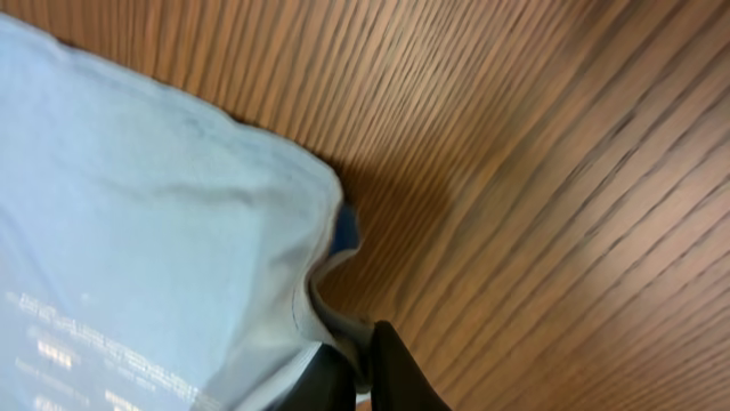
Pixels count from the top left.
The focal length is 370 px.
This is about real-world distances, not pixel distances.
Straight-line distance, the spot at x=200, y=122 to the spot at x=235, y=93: 1.1 in.
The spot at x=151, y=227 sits 9.1 in from the camera.
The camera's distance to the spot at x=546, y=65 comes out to 4.9 in.
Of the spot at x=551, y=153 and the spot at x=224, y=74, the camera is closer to the spot at x=551, y=153.
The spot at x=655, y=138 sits 4.9 in from the camera.
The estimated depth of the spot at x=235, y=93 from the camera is 6.6 in.
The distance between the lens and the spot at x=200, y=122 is 7.2 in.
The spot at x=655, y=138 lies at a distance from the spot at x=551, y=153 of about 1.3 in.
